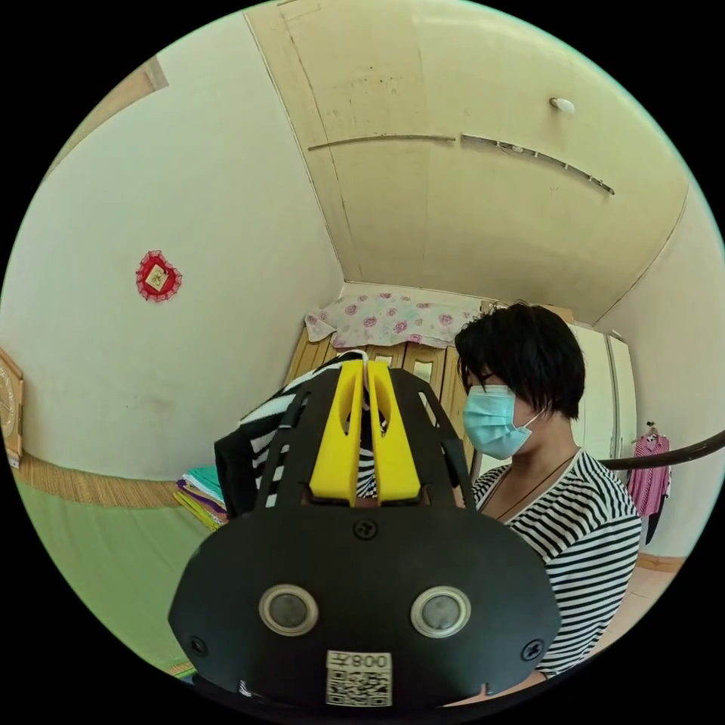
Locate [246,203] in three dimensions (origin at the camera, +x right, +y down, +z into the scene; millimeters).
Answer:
(-914, -1274, 1173)

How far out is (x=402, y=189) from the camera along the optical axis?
5.024 feet

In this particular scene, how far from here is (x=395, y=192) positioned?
62.53 inches

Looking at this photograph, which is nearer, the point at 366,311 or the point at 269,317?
the point at 269,317

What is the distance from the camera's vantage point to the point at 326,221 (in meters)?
2.194

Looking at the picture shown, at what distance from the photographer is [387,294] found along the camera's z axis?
8.001ft

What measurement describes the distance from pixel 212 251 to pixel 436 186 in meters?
1.874

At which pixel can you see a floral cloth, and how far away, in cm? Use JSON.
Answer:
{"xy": [389, 319], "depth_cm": 227.0}

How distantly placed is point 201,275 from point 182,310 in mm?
265

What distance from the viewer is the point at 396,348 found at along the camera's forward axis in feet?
7.407

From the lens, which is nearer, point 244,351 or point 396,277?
point 244,351

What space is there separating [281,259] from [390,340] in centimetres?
136.9

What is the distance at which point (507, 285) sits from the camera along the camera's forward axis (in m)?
2.134

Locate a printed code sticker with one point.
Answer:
(359, 678)

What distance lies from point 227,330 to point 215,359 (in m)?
0.242

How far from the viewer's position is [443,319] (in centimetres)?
214.4

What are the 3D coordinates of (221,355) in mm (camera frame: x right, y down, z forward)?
(-1113, -109, 1420)

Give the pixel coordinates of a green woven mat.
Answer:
(113,559)

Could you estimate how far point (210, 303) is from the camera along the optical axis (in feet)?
3.974

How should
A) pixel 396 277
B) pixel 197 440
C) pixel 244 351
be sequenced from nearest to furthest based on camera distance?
pixel 197 440
pixel 244 351
pixel 396 277
